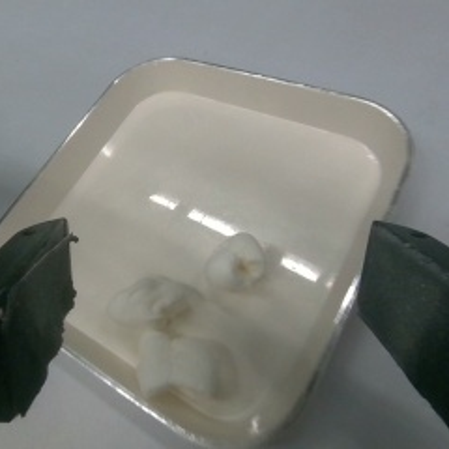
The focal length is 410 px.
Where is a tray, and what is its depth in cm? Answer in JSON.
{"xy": [212, 152], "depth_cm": 20.1}
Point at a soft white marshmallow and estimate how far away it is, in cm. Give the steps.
Pixel: (234, 266)
Edge pixels: (212, 283), (259, 246)
Span in pixels = sqrt((259 - 212)**2 + (283 - 246)**2) = 60 px
Physical span ~ 2.4 cm
Depth = focal length * physical span / span in pixels = 410 * 2.4 / 60 = 16.4 cm
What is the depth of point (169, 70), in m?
0.220
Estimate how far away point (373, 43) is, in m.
0.212
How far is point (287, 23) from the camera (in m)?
0.236
